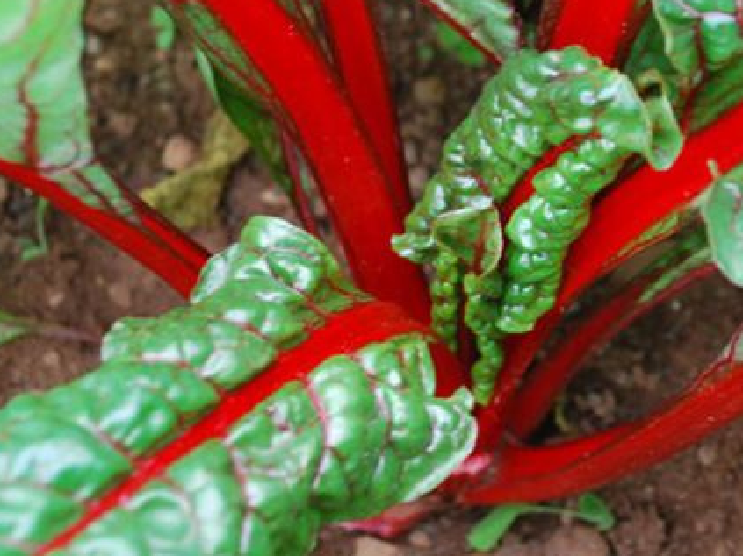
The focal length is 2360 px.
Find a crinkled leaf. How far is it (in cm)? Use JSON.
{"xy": [554, 202], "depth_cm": 55.8}
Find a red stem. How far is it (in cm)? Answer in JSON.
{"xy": [262, 48], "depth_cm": 57.7}
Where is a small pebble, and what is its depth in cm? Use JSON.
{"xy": [578, 553], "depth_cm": 65.1}
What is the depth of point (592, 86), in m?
0.534
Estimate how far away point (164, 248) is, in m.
0.603
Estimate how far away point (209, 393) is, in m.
0.513
